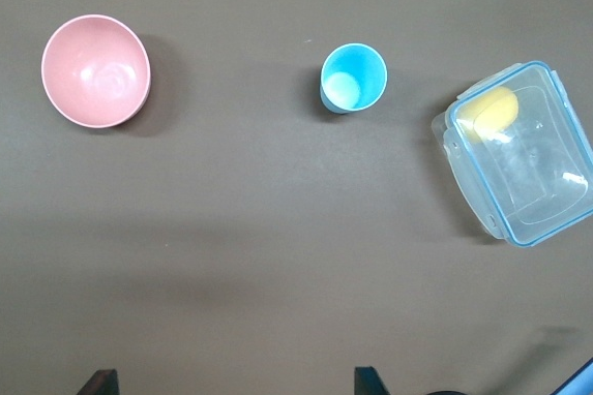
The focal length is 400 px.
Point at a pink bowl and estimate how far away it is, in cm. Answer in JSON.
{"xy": [94, 64], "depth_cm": 52.0}
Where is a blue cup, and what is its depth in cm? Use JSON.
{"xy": [355, 74], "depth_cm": 52.1}
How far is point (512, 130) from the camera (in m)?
0.483
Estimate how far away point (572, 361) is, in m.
0.578
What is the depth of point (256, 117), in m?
0.543
